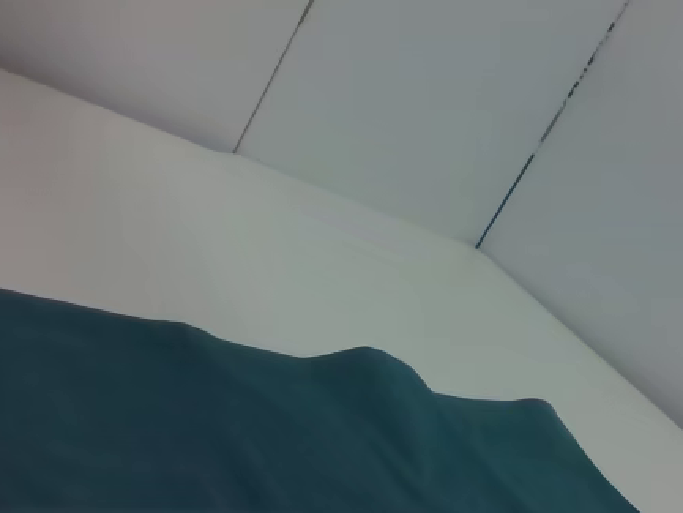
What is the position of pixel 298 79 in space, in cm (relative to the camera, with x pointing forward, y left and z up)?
(102.4, 4.4, 18.6)

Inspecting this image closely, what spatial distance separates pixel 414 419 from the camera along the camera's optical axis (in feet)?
1.986

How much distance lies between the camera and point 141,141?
89.3cm

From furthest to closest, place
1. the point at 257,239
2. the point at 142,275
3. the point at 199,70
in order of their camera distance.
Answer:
the point at 199,70, the point at 257,239, the point at 142,275

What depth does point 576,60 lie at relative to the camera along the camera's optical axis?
1190 millimetres

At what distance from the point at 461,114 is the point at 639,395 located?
1.272 feet

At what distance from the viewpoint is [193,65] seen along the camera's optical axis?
963 millimetres

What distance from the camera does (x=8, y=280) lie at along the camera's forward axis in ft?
1.714

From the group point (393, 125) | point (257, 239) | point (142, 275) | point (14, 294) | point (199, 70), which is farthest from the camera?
point (393, 125)

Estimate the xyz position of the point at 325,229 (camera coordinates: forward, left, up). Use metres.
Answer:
(0.949, 0.016, 0.026)

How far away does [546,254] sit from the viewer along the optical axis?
1.191m

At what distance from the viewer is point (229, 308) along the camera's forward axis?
2.115ft

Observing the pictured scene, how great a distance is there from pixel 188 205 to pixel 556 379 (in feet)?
1.245

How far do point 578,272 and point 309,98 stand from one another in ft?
1.269

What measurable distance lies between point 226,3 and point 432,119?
296mm

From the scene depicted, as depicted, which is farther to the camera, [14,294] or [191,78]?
[191,78]

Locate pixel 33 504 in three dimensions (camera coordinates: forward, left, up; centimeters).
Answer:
(36.5, 11.5, -9.3)

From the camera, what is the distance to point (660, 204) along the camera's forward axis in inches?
42.81

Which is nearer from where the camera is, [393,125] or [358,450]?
[358,450]

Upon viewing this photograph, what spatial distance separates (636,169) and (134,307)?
731 millimetres

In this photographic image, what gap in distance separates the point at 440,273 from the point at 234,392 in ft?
1.762

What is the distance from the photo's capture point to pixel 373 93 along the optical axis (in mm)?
1075
